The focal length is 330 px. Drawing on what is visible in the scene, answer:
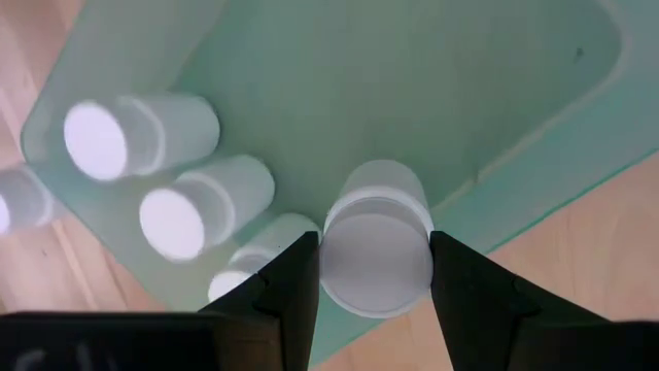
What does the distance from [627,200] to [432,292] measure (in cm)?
13.7

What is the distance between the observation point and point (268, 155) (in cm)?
20.5

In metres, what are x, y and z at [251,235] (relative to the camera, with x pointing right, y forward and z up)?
(-0.054, 0.222, -0.031)

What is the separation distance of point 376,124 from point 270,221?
9.1 cm

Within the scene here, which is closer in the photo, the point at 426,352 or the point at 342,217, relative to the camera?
the point at 342,217

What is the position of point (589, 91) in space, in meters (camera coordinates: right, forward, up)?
(0.121, 0.155, 0.046)

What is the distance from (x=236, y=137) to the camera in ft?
0.679

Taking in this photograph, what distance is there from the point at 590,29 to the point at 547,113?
0.039 m

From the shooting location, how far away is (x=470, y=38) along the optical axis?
0.530 feet

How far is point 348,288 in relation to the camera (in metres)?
0.099

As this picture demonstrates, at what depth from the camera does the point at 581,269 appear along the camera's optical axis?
0.178 m

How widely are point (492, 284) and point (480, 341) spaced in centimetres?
1.3

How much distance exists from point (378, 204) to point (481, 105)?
10.3 centimetres

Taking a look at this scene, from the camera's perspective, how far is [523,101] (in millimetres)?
163

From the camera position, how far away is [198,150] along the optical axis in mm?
196

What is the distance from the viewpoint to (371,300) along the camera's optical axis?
99mm

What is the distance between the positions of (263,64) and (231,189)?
0.248ft

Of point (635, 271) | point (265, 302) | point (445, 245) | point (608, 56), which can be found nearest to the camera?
point (265, 302)

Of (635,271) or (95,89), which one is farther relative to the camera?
(95,89)

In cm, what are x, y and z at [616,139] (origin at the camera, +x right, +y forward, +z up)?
(13.6, 15.8, 2.4)

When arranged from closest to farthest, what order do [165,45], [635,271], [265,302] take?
[265,302] < [635,271] < [165,45]

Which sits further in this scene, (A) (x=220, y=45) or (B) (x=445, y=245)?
(A) (x=220, y=45)

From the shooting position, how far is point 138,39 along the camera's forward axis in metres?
0.207
